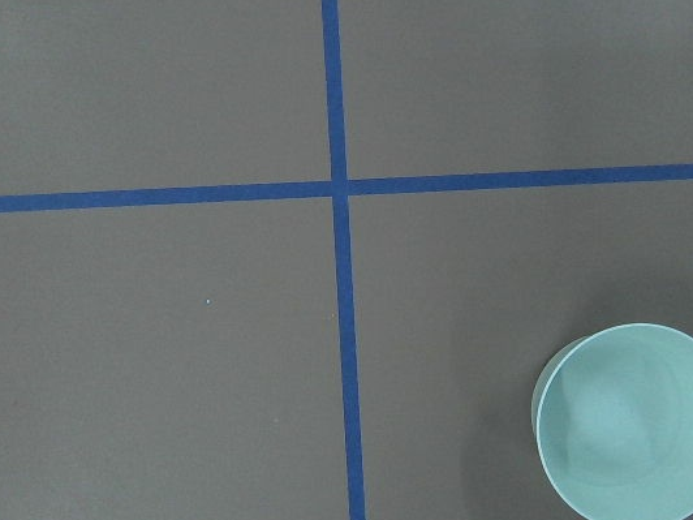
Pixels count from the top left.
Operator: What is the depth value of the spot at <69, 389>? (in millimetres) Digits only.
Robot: 381
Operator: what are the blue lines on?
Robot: On the grey surface.
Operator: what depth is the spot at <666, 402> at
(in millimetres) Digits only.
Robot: 382
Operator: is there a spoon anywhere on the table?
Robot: No, there's no spoon in view.
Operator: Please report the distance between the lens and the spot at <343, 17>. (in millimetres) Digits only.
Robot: 384
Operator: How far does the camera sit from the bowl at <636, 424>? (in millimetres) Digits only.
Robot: 383
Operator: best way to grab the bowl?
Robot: Pinch the rim from above, gently.
